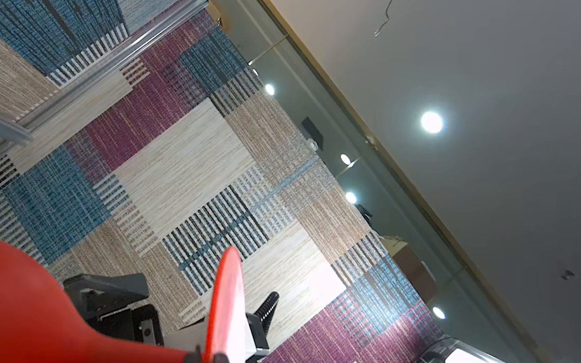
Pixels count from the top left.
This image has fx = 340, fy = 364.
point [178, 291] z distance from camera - 80cm
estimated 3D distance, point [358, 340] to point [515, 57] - 138cm
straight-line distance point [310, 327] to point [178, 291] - 33cm
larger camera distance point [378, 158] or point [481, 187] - point [378, 158]
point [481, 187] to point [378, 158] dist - 73cm
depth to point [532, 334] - 285cm
